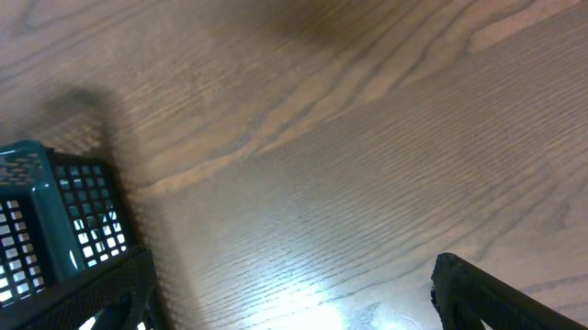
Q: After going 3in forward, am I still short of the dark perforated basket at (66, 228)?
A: yes
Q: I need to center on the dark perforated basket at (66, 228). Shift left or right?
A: left
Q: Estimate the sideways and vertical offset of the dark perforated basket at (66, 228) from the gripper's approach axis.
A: left 7.2in, then down 3.0in
